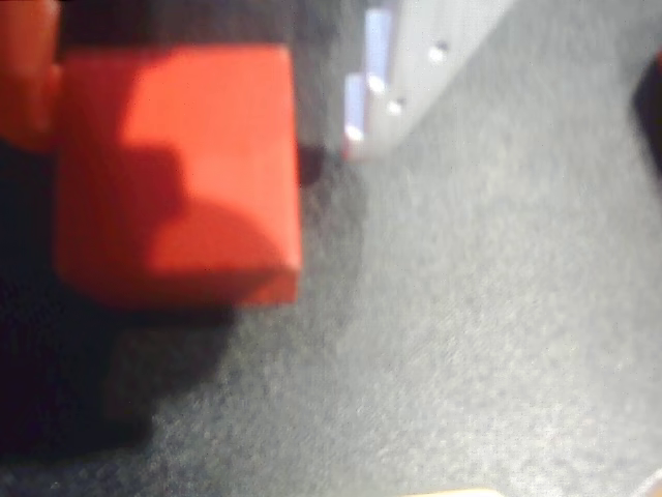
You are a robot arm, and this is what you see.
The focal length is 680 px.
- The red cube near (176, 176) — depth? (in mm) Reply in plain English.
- The camera sees the red cube near (176, 176) at a depth of 88mm.
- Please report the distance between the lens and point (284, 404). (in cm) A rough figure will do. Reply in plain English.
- The camera is separated from point (284, 404) by 11cm.
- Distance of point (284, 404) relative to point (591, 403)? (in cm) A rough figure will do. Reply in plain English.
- distance from point (591, 403) to point (284, 404) is roughly 5cm
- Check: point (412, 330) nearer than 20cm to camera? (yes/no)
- Yes.
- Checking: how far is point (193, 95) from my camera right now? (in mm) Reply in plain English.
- Point (193, 95) sits 91mm from the camera.
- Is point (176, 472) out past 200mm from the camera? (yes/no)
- No.
